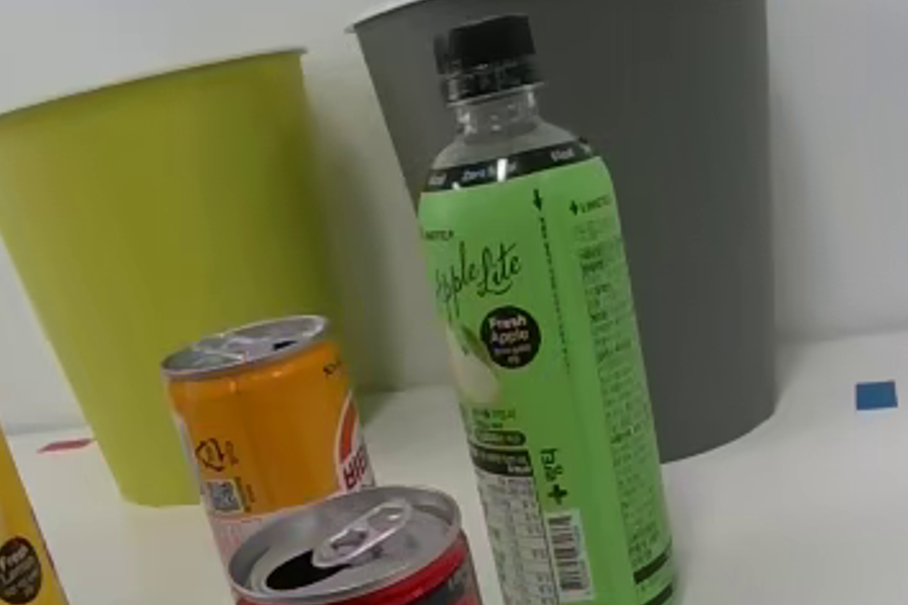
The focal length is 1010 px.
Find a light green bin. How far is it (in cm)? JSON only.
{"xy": [124, 226], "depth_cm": 51.3}
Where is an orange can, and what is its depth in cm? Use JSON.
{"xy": [260, 419], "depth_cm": 28.2}
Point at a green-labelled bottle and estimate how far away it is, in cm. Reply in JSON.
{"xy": [524, 255], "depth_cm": 29.9}
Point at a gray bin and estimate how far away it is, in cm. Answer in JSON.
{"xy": [670, 67], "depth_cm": 41.9}
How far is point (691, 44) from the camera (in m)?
0.419
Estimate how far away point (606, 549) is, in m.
0.331
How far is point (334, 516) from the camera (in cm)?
23.6
